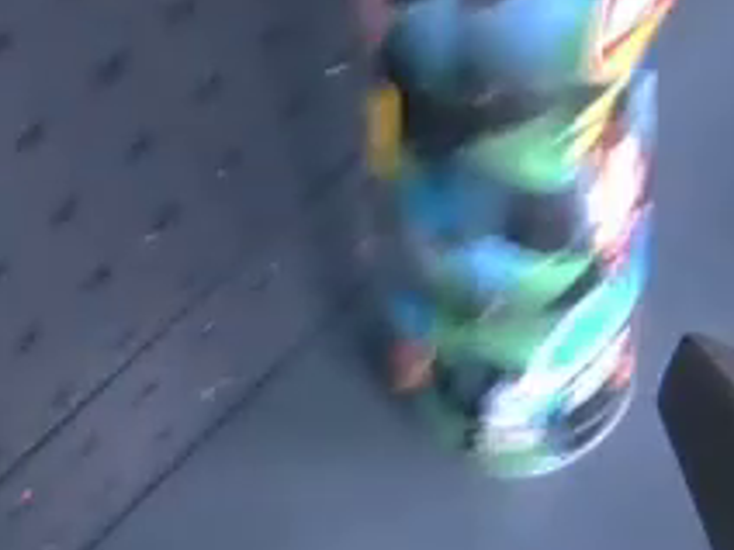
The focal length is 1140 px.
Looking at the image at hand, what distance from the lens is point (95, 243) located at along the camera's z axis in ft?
0.94

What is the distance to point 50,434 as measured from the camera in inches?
12.06

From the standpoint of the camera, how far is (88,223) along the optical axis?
28.2 cm

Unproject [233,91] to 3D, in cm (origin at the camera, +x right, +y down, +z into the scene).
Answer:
(-3.6, -4.8, 30.5)

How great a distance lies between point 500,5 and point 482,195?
5.6 centimetres

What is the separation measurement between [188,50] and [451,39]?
0.07 m

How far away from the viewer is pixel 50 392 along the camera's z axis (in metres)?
0.30

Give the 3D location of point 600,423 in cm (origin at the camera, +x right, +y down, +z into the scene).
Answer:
(7.2, 4.8, 37.6)

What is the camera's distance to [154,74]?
10.94 inches

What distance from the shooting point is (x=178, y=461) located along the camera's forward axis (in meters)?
0.37

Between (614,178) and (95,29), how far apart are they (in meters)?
0.13

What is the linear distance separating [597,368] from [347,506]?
0.09m

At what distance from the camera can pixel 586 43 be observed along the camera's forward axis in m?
0.25

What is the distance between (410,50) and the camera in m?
0.25

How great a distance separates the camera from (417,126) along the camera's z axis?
26.9 centimetres

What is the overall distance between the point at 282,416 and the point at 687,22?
0.26 meters

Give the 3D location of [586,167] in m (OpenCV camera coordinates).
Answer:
(0.048, -0.023, 0.280)
